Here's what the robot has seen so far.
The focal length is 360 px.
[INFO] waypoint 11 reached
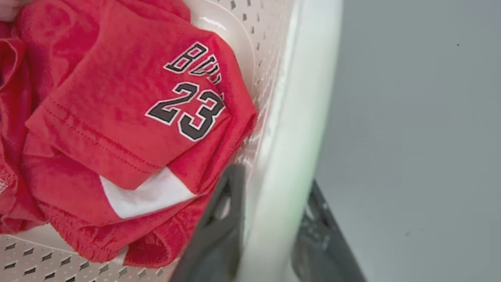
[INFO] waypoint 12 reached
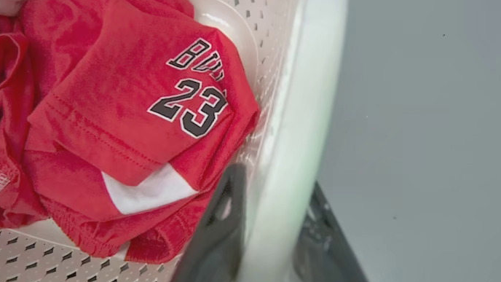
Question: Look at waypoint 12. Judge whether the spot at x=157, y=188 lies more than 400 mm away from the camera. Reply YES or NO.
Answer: NO

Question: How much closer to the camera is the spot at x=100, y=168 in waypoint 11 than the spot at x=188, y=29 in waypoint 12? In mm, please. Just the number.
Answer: 32

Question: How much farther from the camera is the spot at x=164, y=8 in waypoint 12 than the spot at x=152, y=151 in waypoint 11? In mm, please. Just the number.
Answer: 34

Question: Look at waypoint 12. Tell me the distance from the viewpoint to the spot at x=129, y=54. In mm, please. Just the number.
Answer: 209

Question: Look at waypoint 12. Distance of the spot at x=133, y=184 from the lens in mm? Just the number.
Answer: 194

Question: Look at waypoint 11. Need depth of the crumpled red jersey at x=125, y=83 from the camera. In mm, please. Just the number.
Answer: 204

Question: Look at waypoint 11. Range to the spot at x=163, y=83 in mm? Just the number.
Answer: 208

